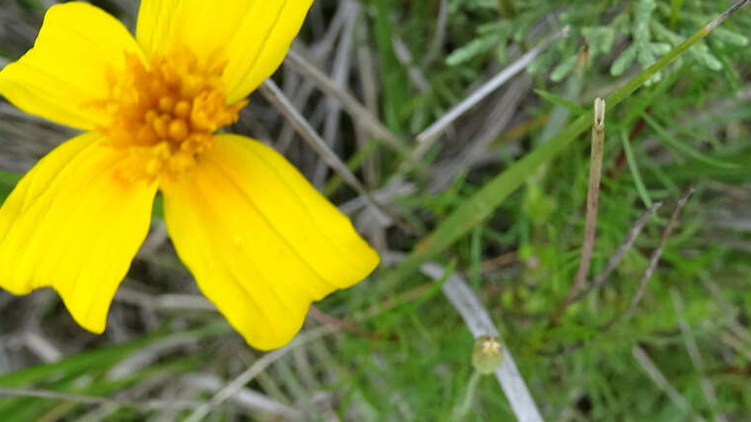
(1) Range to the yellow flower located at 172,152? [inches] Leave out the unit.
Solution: 3.8
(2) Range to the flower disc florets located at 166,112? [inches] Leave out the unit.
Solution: 3.9
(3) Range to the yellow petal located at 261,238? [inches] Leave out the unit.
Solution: 3.9
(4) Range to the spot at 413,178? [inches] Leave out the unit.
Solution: 5.6
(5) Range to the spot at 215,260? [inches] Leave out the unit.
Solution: 3.8
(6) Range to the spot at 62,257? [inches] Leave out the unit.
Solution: 3.9
